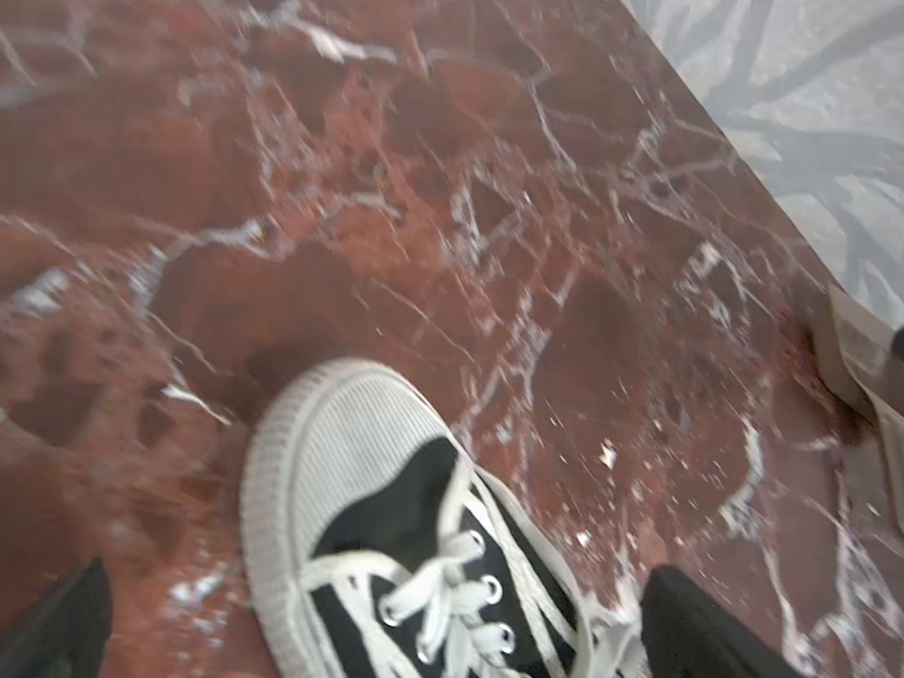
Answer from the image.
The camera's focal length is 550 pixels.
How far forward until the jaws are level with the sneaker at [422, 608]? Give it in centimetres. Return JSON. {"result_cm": 5.9}
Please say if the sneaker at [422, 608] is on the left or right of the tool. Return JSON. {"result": "right"}
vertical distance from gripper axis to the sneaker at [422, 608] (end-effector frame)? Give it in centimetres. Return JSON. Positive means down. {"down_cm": 8.6}
